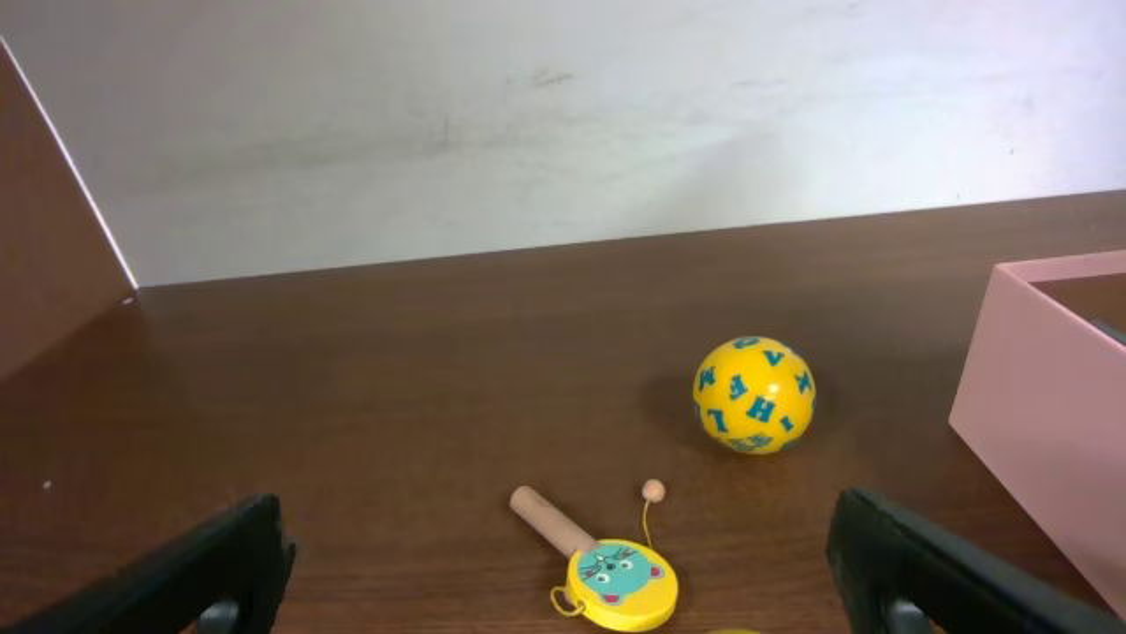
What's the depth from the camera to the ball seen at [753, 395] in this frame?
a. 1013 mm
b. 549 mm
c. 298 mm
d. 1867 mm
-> c
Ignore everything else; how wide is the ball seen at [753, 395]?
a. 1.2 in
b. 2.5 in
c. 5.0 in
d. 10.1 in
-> b
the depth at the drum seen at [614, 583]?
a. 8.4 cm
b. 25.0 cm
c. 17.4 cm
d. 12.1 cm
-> b
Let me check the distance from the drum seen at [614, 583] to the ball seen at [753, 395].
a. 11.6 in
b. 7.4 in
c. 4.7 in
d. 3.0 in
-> c
